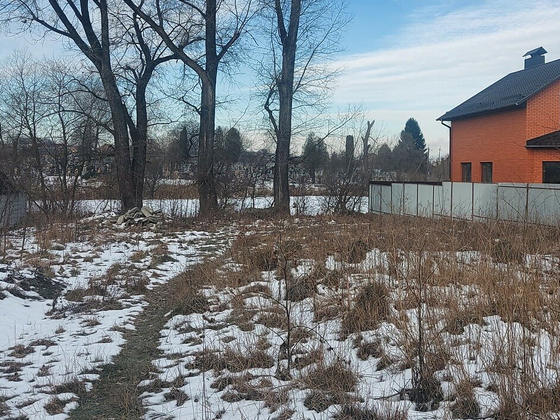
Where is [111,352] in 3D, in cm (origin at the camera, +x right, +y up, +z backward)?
(-176, -150, -633)

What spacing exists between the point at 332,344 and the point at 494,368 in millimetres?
1785

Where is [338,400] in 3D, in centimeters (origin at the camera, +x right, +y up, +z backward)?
(45, -143, -443)

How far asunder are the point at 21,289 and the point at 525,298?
699 centimetres

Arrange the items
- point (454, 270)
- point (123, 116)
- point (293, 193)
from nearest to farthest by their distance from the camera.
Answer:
point (454, 270)
point (123, 116)
point (293, 193)

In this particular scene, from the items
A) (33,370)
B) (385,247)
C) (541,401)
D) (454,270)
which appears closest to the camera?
(541,401)

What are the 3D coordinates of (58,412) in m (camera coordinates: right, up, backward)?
(-1.74, -1.59, -4.80)

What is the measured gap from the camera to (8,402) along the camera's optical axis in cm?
494

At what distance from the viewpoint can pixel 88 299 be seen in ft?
28.6

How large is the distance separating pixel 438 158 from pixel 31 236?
38813 mm

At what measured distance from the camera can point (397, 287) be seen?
22.4 feet

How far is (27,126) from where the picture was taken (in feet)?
84.3

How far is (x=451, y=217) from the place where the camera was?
11314 millimetres

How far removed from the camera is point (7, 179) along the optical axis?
51.0 feet

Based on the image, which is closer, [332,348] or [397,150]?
[332,348]

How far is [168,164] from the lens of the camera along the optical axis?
31.5 m

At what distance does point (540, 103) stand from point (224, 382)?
22.0 meters

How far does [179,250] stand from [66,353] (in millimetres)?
7691

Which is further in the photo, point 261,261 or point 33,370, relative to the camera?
point 261,261

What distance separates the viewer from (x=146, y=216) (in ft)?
61.5

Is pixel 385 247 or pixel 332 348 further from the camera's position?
pixel 385 247

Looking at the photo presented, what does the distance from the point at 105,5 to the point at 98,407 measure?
17779mm

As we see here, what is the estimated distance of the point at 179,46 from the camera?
20731 millimetres
